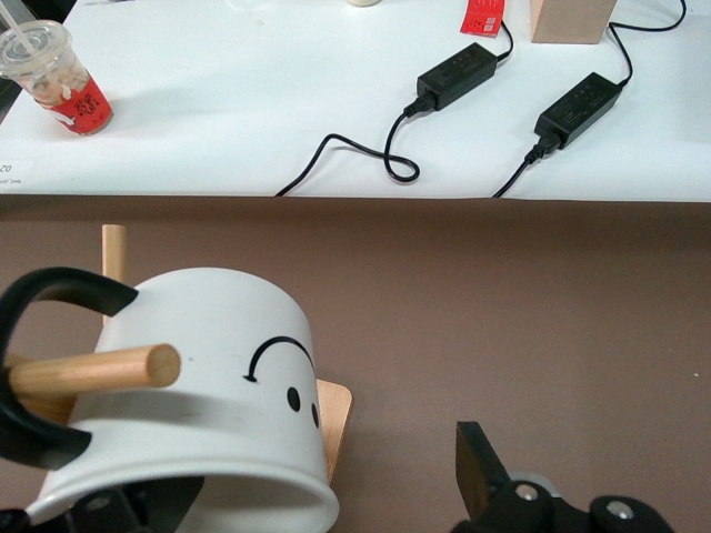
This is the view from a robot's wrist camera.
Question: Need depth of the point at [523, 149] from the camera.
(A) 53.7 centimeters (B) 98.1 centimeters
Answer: (A)

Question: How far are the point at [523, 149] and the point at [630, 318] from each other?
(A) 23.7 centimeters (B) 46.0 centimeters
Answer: (A)

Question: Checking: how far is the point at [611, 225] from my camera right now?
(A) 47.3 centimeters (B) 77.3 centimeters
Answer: (A)

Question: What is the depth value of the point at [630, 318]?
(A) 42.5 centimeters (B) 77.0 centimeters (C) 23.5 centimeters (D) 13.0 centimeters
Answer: (A)

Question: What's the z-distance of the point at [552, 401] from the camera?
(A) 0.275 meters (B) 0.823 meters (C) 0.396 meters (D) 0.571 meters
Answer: (C)

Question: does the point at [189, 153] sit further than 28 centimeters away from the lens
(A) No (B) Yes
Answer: (B)

